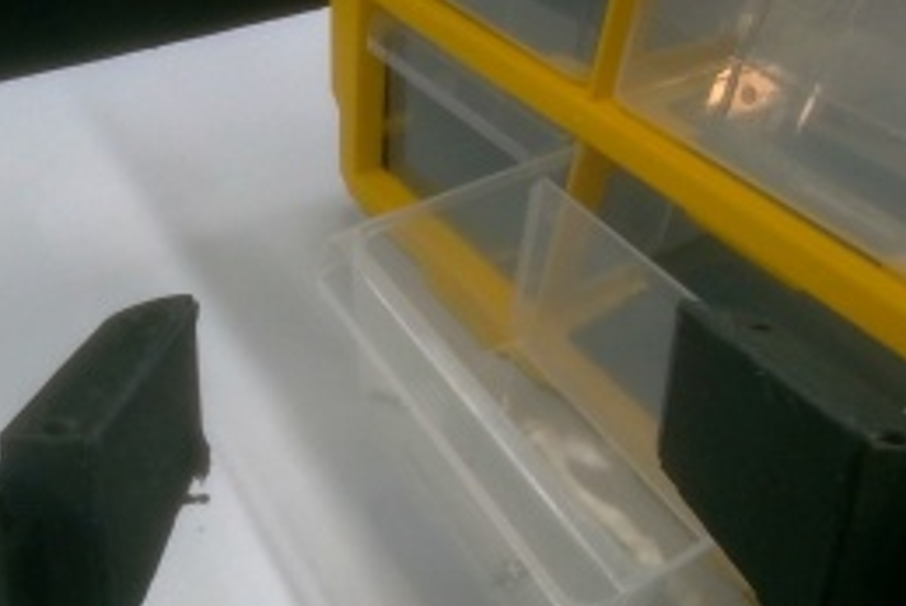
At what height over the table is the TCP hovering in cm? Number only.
15.1
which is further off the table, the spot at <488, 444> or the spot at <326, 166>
spot at <488, 444>
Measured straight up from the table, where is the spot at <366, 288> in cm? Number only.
10.2
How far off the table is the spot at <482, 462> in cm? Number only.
9.7
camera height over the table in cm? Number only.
23.5
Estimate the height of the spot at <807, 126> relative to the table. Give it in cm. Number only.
14.1
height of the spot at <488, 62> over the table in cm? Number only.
11.3
